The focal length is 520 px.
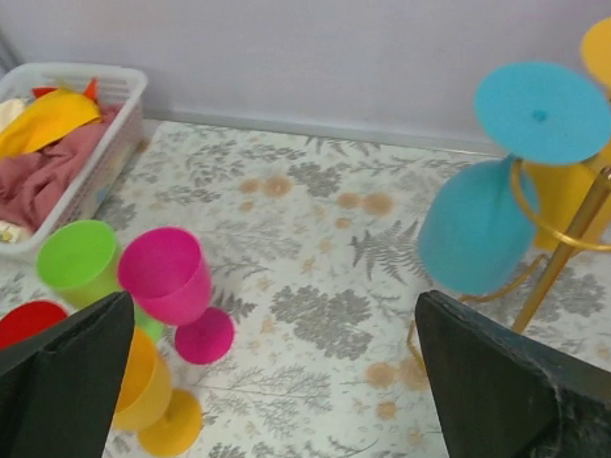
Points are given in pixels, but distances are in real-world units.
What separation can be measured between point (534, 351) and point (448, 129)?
705mm

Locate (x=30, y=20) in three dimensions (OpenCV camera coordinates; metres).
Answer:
(-0.443, -0.337, 0.804)

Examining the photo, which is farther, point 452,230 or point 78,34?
point 78,34

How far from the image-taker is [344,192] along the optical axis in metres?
0.726

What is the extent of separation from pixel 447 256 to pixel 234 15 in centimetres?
48.5

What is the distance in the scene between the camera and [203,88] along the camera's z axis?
0.828m

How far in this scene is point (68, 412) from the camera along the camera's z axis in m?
0.101

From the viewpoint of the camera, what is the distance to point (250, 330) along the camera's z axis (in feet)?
2.011

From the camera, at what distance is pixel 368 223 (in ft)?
2.258

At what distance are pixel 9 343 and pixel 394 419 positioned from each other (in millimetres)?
387

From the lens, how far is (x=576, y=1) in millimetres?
575

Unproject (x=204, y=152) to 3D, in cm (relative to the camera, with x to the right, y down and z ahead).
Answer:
(-16.0, -12.0, 80.5)

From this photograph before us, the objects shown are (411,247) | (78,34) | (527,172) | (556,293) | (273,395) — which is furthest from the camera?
(78,34)

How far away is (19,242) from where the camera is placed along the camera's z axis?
0.623 metres

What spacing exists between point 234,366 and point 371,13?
0.461 m

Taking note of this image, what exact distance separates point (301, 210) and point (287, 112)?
7.64 inches

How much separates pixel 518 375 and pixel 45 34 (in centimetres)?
93.1

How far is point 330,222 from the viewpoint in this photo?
2.285ft

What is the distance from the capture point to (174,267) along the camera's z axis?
0.542 m

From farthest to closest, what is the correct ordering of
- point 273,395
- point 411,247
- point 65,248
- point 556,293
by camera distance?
point 411,247
point 556,293
point 273,395
point 65,248

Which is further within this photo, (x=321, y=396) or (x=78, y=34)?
(x=78, y=34)

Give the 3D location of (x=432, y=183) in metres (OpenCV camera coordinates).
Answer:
(0.174, -0.063, 0.718)

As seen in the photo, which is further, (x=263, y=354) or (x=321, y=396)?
(x=263, y=354)
